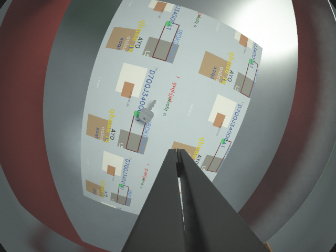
Does the key at [147, 113] sit beyond the 12 cm mark from the camera? Answer: Yes.
distance camera the spot at pixel [100, 124]
Give it in centimetres. Just the number. Answer: 21.8
What's the distance to the spot at pixel [81, 95] from the camera position, in centimetres? Just the number. Answer: 20.1
How far into the scene is the spot at pixel [39, 184], counting from the camera, in centimetres? Just the number. Answer: 121.7
Guess how far the spot at pixel [115, 78] is from the lens. Give it in centimetres. Just the number. Answer: 19.7
whether the spot at pixel [204, 100] is farther from the viewer than the spot at pixel [79, 227] Answer: No.
What's the spatial distance between the key at [147, 113] and the spot at pixel [81, 95], in centimetres? Just the number. Answer: 13.7
So how far away from us is the spot at pixel [86, 168] in this picture, in centimetres? Just the number. Answer: 24.5
